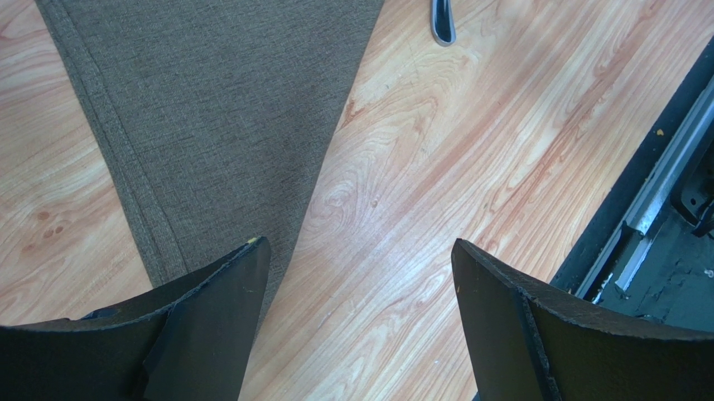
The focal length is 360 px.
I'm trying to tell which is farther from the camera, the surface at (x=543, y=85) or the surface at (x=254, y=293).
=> The surface at (x=543, y=85).
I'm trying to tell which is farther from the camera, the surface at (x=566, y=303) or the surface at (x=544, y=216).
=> The surface at (x=544, y=216).
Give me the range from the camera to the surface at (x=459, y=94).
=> Approx. 289 millimeters.
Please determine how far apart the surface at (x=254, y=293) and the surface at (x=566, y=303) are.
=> Approx. 97 millimeters.
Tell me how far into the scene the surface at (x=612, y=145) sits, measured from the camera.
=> Approx. 324 millimeters.
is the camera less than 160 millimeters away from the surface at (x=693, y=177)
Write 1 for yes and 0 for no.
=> 0
